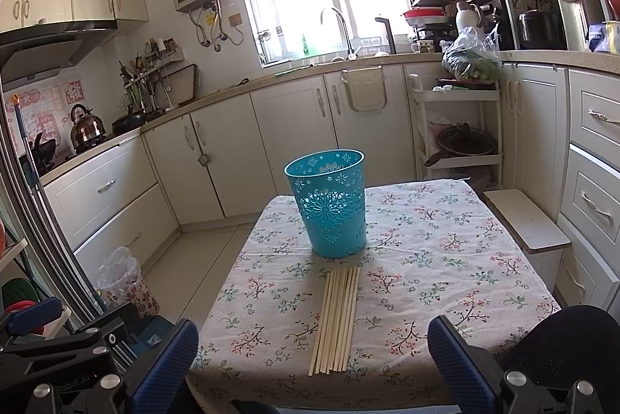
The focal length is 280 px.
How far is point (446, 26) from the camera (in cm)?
106.9
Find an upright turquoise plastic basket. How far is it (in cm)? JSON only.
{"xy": [329, 204], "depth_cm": 42.5}
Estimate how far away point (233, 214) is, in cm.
164.2
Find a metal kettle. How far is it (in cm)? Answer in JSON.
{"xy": [86, 123], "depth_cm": 116.3}
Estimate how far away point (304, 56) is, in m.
1.582
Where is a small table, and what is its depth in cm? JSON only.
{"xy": [451, 266], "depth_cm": 39.9}
